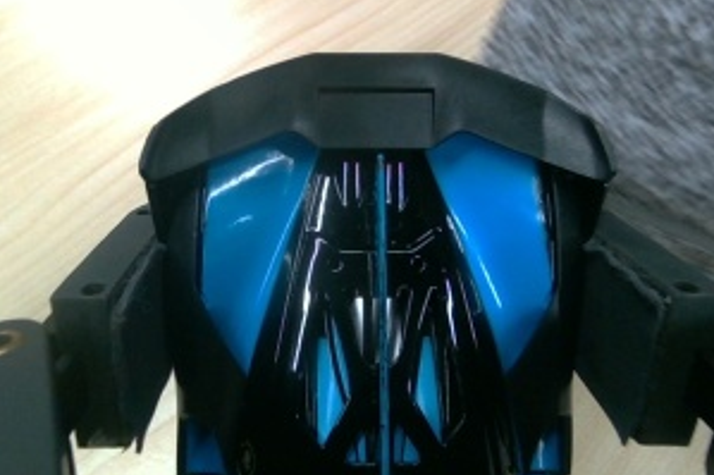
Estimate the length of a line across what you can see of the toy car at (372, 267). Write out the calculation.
Physical span ≈ 5.9 cm
Endpoints: (173, 267), (581, 267)
Span in pixels = 581 − 173 = 408 px
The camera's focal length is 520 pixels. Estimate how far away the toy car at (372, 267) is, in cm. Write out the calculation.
Depth = focal length × physical span / span in pixels = 520 × 5.9 / 408 = 7.5 cm
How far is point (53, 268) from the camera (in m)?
0.203
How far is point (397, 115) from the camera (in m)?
0.072
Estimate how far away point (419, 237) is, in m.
0.073
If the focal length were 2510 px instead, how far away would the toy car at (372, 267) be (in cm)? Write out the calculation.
Depth = focal length × physical span / span in pixels = 2510 × 5.9 / 408 = 36.3 cm
